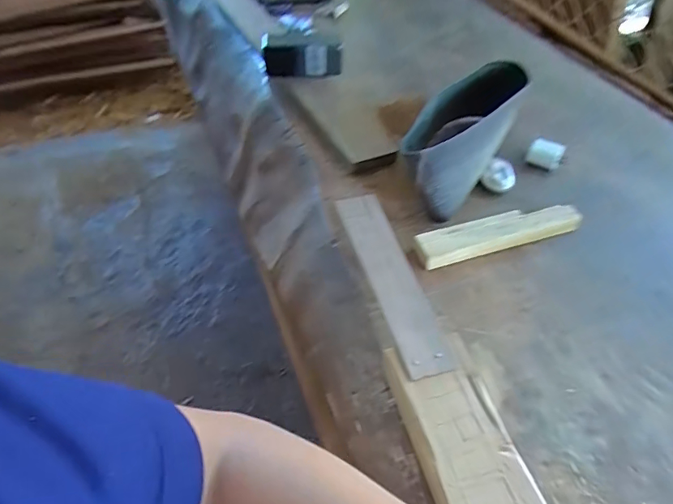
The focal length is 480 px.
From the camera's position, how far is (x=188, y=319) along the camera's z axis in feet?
4.32

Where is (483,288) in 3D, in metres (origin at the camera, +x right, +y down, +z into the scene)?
(0.161, 0.039, 0.521)

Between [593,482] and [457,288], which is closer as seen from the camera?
[593,482]

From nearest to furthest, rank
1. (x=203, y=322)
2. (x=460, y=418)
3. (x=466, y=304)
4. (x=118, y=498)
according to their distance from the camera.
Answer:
(x=118, y=498), (x=460, y=418), (x=466, y=304), (x=203, y=322)

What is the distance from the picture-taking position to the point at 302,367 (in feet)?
1.84

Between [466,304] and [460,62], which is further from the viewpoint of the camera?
[460,62]

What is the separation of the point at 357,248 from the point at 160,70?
1.98 meters

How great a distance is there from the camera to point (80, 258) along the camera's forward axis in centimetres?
152.9

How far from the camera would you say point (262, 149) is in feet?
2.60

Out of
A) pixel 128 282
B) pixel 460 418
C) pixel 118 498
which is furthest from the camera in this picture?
pixel 128 282

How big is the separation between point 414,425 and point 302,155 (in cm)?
43.2

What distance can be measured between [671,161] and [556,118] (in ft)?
0.56

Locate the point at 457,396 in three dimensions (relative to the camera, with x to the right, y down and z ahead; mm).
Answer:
(101, 120, 396)

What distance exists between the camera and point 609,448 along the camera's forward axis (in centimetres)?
40.7

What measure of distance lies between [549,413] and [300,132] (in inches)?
19.86

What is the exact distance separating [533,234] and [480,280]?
0.10m

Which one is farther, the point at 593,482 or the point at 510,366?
the point at 510,366

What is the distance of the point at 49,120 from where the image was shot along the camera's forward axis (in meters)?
2.32

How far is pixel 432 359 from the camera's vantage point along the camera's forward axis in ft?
1.36

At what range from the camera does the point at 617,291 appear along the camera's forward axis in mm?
524

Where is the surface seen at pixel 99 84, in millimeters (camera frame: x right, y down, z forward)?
(-1160, -819, 2333)

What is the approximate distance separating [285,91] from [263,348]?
71.4 centimetres

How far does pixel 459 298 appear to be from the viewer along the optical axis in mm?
512
